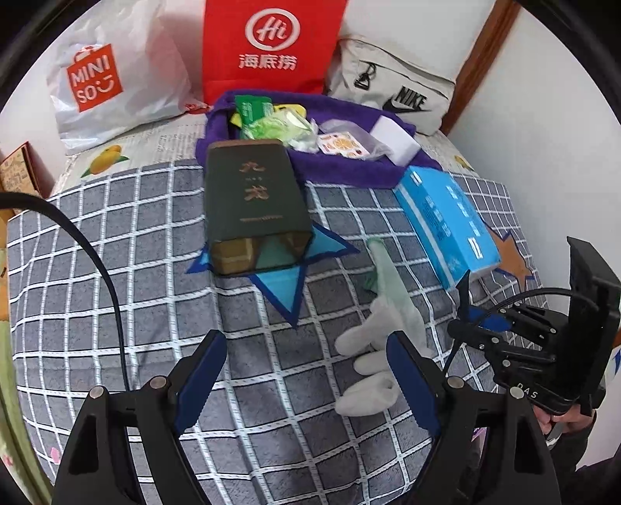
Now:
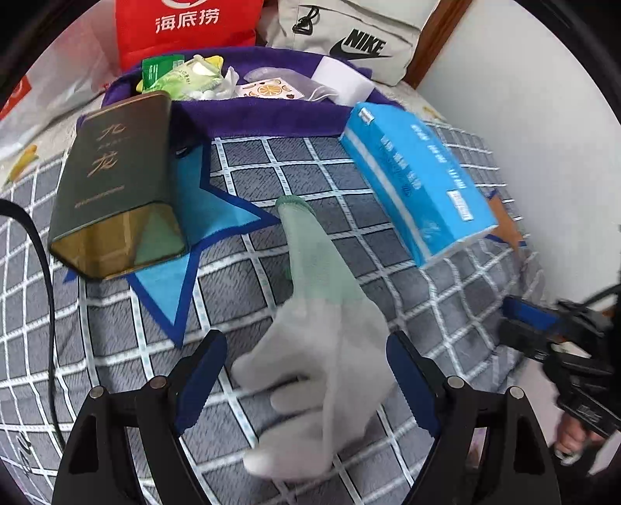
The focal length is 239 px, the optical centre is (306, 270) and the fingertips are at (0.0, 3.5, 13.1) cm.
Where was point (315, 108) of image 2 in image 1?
[381, 168]
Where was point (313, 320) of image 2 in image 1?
[389, 317]
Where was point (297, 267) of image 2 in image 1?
[382, 283]
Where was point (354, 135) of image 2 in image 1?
[405, 191]
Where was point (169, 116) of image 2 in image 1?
[290, 165]
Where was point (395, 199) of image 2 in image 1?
[432, 241]
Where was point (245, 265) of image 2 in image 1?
[340, 278]
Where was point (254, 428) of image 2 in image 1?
[339, 386]
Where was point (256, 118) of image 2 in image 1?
[339, 171]
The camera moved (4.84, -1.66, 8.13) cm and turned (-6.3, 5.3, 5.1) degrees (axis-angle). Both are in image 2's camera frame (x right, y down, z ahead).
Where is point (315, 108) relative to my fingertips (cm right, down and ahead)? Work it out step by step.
Match in image 1: (381, 168)
Lens distortion: too large to triangulate
Depth by eye ~ 18.5 cm
Right of the camera ~ 0.9 cm
Down from the camera ~ -15.1 cm
Offset = (right, down, depth) - fingertips = (0.9, -15.1, 18.5) - (0.0, 3.5, 13.1) = (0.9, -18.6, 5.4) cm
If I closed now, would that point be between the fingertips? no
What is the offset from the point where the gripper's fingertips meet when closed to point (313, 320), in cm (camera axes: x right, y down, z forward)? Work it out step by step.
Match in image 1: (389, 317)
Lens distortion: too large to triangulate
Depth by eye ~ 11.7 cm
Right of the camera = (x - centre x) * depth / focal length = (313 - 306) * 11.7 / 239 = 0.3 cm
Down from the camera = (y - centre y) * depth / focal length = (320 - 270) * 11.7 / 239 = 2.4 cm
Offset = (right, down, depth) - fingertips = (0.3, 2.4, 11.7) - (0.0, 3.5, 13.1) = (0.3, -1.1, -1.4) cm
If I closed now, would that point be between the fingertips? maybe
